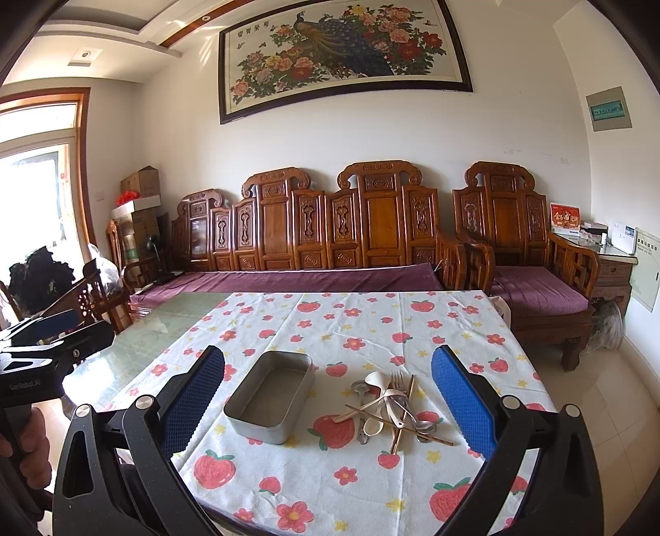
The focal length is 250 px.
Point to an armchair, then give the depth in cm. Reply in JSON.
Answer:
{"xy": [528, 264], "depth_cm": 124.7}

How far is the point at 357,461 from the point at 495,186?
5.275 ft

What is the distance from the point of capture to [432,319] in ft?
2.296

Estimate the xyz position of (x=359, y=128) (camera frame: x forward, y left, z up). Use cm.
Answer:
(140.3, -19.4, 95.3)

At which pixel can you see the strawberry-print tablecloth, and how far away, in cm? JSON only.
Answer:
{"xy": [330, 474], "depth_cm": 30.5}

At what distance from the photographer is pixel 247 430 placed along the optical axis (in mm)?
367

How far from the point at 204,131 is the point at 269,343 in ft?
6.127

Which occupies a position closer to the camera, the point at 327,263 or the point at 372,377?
the point at 372,377

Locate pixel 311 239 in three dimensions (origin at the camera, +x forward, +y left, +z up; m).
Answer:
(1.610, 0.107, 0.249)

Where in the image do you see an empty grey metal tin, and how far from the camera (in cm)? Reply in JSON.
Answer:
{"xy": [270, 396], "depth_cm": 48.3}

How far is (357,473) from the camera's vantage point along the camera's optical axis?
30.3cm

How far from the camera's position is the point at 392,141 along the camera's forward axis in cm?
138.5

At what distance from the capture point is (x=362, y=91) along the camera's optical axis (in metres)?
1.295

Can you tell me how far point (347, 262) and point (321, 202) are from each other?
0.418m

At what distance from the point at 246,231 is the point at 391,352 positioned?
145.5 centimetres

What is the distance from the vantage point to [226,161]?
1674mm

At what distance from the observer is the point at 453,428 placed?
347mm

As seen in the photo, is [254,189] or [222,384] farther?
[254,189]

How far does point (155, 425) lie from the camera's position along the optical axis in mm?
58

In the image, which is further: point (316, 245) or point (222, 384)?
point (316, 245)
